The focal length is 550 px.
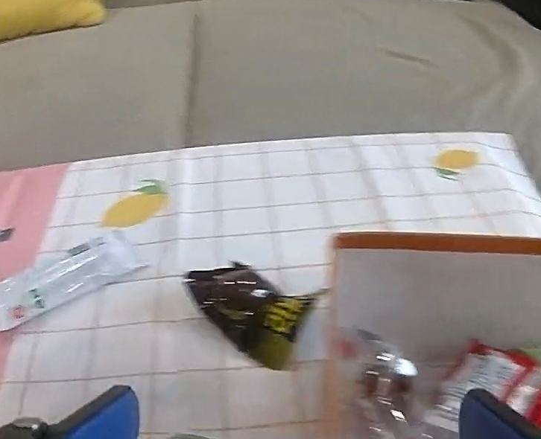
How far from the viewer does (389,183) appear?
1.801 feet

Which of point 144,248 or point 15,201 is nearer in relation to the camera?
point 144,248

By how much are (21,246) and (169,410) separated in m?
0.245

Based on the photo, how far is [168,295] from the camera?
1.439 feet

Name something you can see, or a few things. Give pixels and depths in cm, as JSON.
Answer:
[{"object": "dark snack packet", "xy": [250, 315], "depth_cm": 38.9}, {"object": "white packet", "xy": [63, 277], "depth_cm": 44.2}, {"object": "orange box", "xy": [533, 248], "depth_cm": 29.6}]

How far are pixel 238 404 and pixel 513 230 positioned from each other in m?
0.302

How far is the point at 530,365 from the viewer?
0.302 metres

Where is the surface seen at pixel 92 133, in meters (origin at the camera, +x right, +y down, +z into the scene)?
(-0.223, -0.110, 0.672)

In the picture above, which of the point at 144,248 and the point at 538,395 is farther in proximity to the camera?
the point at 144,248

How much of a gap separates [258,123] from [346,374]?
1.312ft

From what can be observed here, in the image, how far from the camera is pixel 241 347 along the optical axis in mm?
385

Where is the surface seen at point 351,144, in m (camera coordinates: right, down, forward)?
(0.089, -0.083, 0.612)

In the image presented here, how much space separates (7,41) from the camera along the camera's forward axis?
945mm

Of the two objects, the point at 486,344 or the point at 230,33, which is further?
the point at 230,33

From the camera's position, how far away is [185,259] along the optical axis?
47.1 cm

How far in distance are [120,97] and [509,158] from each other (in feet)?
1.661

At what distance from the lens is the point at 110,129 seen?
2.221 ft

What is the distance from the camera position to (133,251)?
47.8cm
